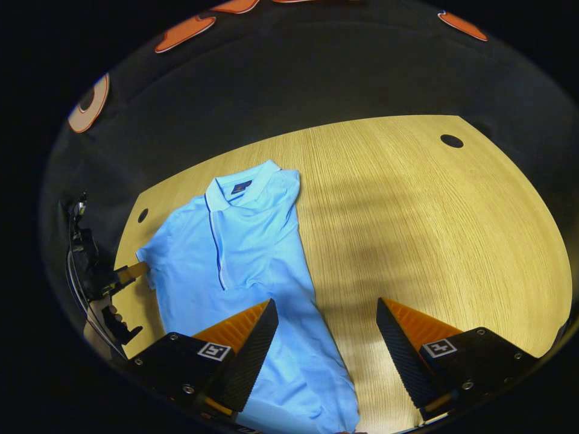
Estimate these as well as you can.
In this picture, how far from the camera is the spot at pixel (248, 331)?
A. 214mm B. 98mm C. 45mm D. 21mm
B. 98mm

How far does the spot at pixel (232, 192) lie from the point of view of this shot?
A. 195mm B. 369mm
B. 369mm

Tell me the distance between the spot at pixel (271, 293) and the spot at pixel (306, 296).
A. 27mm B. 142mm C. 81mm D. 47mm
D. 47mm

How far from the camera would you say the spot at pixel (306, 296) is?
A. 145mm B. 206mm
B. 206mm

If I'm looking through this camera, how far away is the spot at pixel (271, 293)?
A. 224mm B. 1061mm C. 488mm
A. 224mm

In this picture, how far from the camera is the spot at pixel (360, 231)?
A. 236mm B. 124mm C. 451mm D. 862mm
A. 236mm

what's the real distance the spot at pixel (375, 272) to the spot at pixel (371, 143)
A. 2385mm B. 573mm C. 1169mm D. 281mm
D. 281mm

